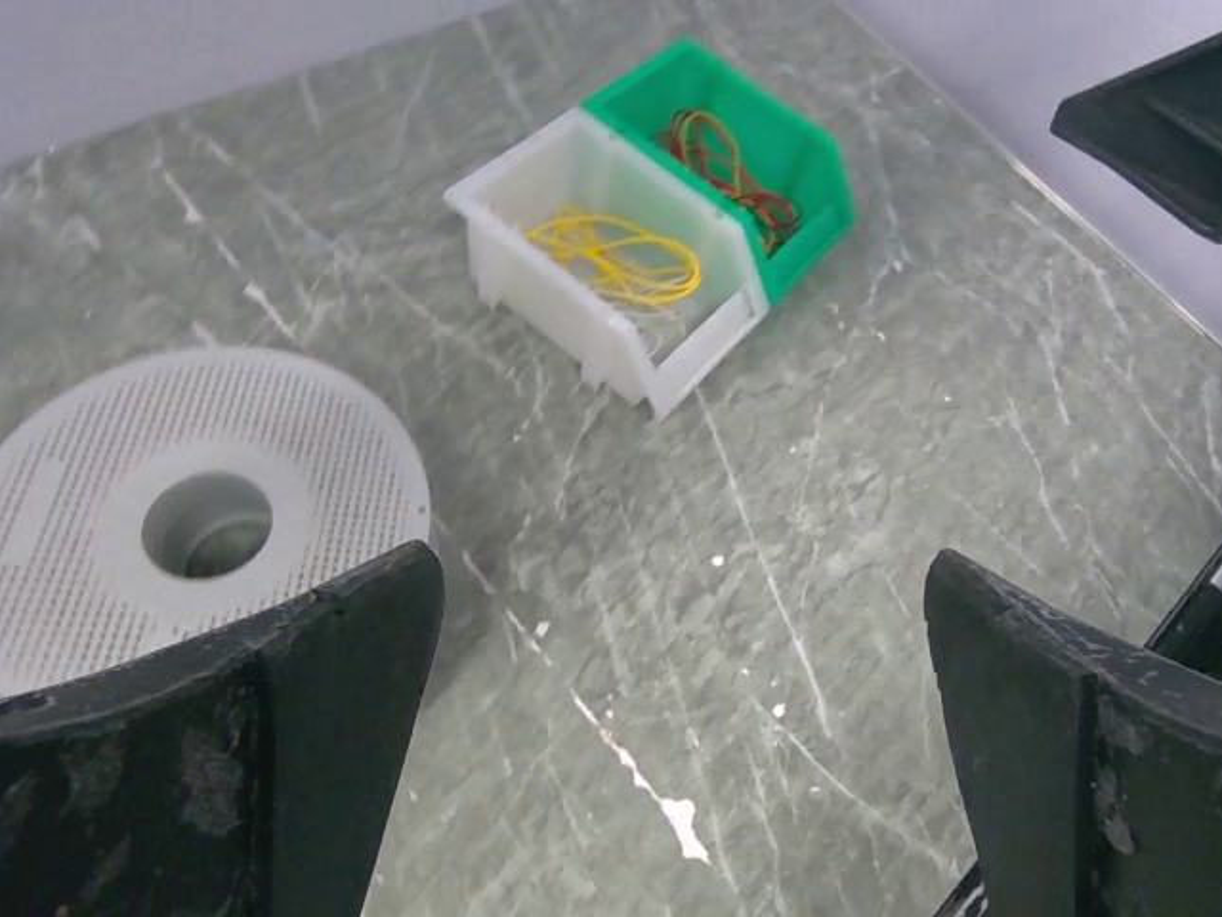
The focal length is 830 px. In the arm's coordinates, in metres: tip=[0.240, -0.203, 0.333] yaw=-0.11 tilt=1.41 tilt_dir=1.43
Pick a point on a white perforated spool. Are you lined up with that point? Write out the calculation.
White perforated spool: pixel (65, 602)
Spot straight below the gripper: (559, 800)
Error right in the picture ~ -0.223 m
Error up in the picture ~ 0.060 m
Picture right, in the arm's axes = (cos(yaw), sin(yaw)) = (cos(-0.11), sin(-0.11)) = (0.994, -0.110)
Picture up, in the arm's axes = (-sin(yaw), cos(yaw)) = (0.110, 0.994)
Move = error right * picture right + error up * picture up = -0.223 * (0.994, -0.110) + 0.060 * (0.110, 0.994) = (-0.215, 0.084) m
Target = tip + move = (0.240, -0.203) + (-0.215, 0.084) = (0.025, -0.119) m
Length of the move = sqrt((-0.215)**2 + 0.084**2) = 0.231 m
Lined up (within 0.02 m)? 0.231 >= 0.02, so no
